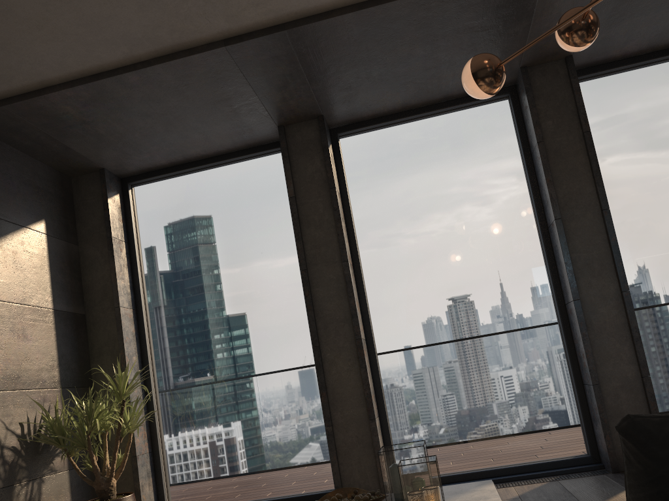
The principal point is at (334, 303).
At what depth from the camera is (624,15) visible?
3.88 m

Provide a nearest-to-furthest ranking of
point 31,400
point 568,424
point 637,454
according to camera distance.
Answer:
1. point 637,454
2. point 31,400
3. point 568,424

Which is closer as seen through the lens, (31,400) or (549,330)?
(31,400)

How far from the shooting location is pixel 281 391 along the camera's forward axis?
4.69 meters

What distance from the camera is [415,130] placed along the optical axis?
4.74 meters

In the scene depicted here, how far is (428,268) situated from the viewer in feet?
15.1

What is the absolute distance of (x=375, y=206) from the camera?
15.5 feet

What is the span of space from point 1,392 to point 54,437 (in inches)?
19.0

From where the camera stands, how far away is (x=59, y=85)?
12.1 feet

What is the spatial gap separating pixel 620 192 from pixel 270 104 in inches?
108

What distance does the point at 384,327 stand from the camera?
4600mm

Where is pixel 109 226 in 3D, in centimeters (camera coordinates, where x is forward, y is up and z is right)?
(480, 64, -187)

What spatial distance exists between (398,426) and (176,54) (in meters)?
3.04

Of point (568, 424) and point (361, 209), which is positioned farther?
point (361, 209)

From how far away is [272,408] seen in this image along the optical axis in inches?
184

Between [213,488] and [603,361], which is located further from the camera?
[213,488]

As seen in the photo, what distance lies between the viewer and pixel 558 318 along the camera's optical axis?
436cm

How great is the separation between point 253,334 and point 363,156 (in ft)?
5.71

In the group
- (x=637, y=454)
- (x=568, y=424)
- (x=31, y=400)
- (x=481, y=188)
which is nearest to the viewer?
(x=637, y=454)

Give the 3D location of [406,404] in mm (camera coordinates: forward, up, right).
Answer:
(4498, -792, 563)

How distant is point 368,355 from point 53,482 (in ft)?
8.02

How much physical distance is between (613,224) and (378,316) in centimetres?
183

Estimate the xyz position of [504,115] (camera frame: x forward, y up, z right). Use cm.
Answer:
(462, 151, 136)
